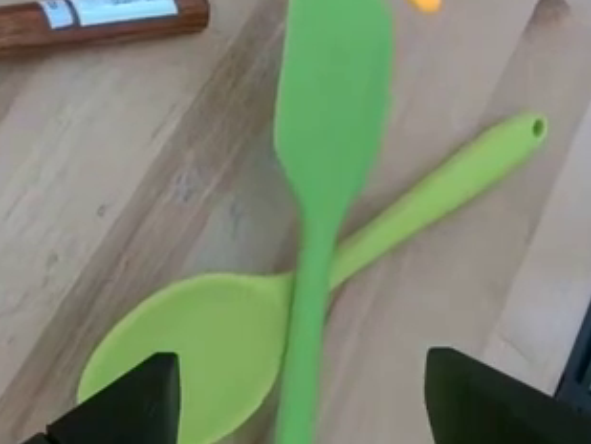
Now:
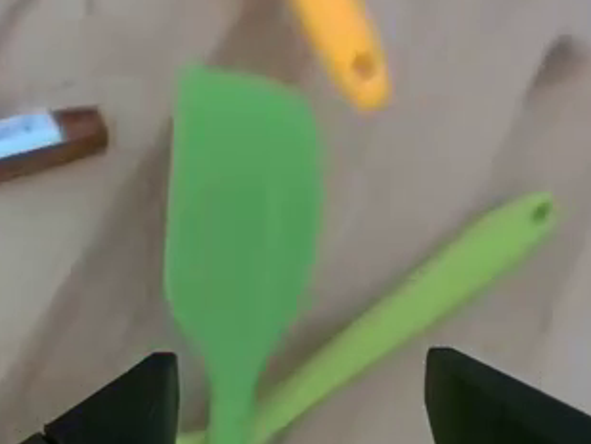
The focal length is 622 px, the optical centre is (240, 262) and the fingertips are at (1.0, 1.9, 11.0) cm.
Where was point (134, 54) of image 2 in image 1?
out of view
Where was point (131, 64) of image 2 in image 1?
out of view
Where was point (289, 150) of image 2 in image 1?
[375, 32]
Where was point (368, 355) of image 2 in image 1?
[410, 227]
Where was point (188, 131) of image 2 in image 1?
[299, 3]
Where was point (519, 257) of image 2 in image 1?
[523, 159]
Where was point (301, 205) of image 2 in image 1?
[382, 79]
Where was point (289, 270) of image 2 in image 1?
[371, 132]
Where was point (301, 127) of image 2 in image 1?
[383, 15]
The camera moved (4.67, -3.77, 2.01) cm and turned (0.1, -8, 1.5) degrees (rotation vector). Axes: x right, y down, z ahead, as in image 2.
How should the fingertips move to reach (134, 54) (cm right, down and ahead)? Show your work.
In image 1: out of view, so can't triangulate
Depth by eye ≈ 16.1 cm
Right of the camera = (x − centre x) × depth / focal length = (134 − 240) × 16.1 / 622 = -2.7 cm
Down from the camera = (y − centre y) × depth / focal length = (54 − 262) × 16.1 / 622 = -5.4 cm
From the fingertips = (right, down, depth) − fingertips = (-2.7, -5.4, 16.1) − (1.0, 1.9, 11.0) = (-3.7, -7.3, 5.1) cm
Is that point where the fingertips would close? no
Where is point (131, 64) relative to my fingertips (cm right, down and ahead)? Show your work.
In image 1: out of view, so can't triangulate
Depth by eye ≈ 16.1 cm
Right of the camera = (x − centre x) × depth / focal length = (131 − 240) × 16.1 / 622 = -2.8 cm
Down from the camera = (y − centre y) × depth / focal length = (64 − 262) × 16.1 / 622 = -5.1 cm
From the fingertips = (right, down, depth) − fingertips = (-2.8, -5.1, 16.1) − (1.0, 1.9, 11.0) = (-3.8, -7.0, 5.1) cm
Is that point where the fingertips would close? no
